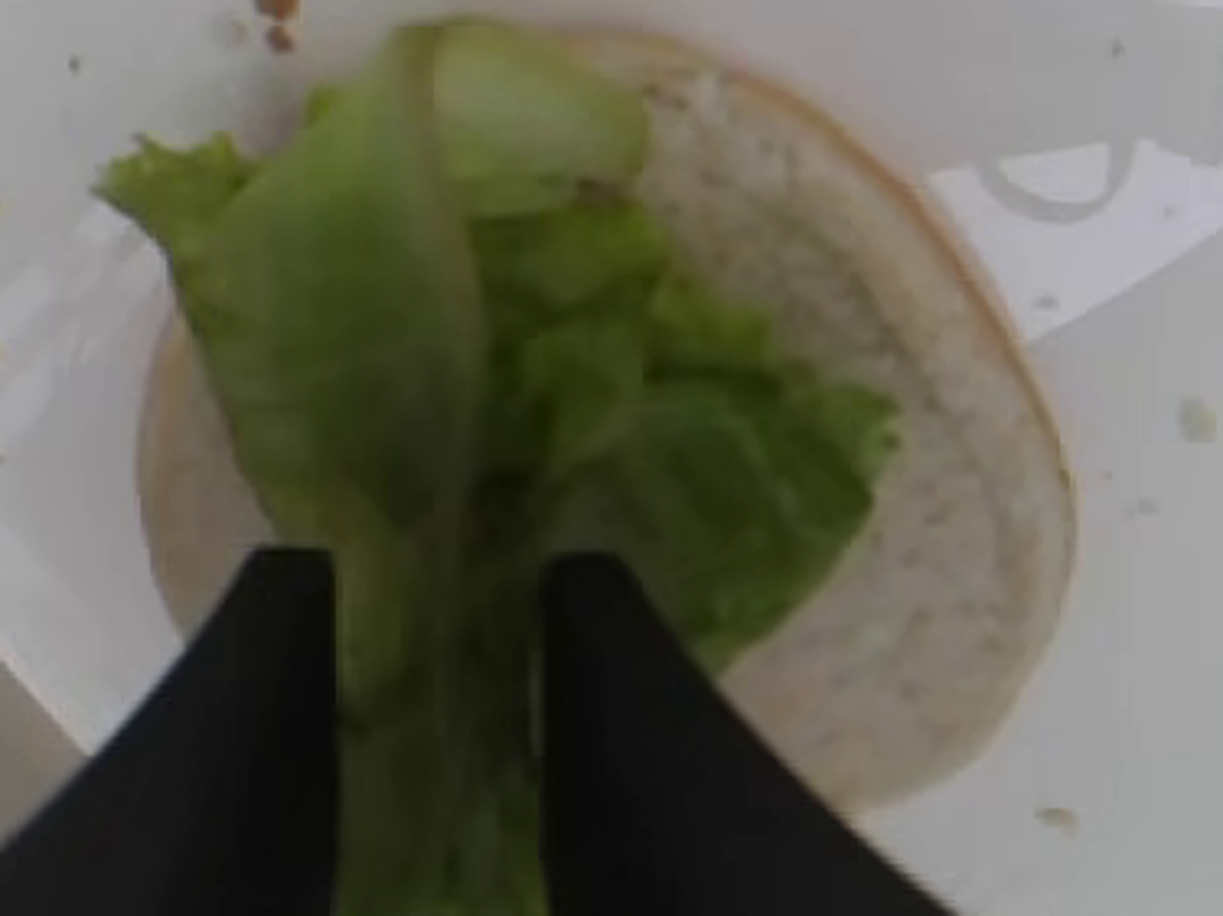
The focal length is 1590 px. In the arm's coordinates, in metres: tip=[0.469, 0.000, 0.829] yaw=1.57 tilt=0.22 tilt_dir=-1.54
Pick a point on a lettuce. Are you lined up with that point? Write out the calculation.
Lettuce: at (484, 435)
Where the gripper would land: (459, 624)
Gap right in the image ≈ 0.001 m
Gap up in the image ≈ 0.014 m
Image right, in the arm's axes = (cos(yaw), sin(yaw)) = (cos(1.57), sin(1.57)) = (0.001, 1.000)
Image up, in the arm's axes = (-sin(yaw), cos(yaw)) = (-1.000, 0.001)
Move = gap right * image right + gap up * image up = 0.001 * (0.001, 1.000) + 0.014 * (-1.000, 0.001) = (-0.014, 0.001) m
Target = tip + move = (0.469, 0.000) + (-0.014, 0.001) = (0.455, 0.001) m
Distance to move = sqrt((-0.014)^2 + 0.001^2) = 0.014 m
Lined up (within 0.02 m)? 0.014 < 0.02, so yes
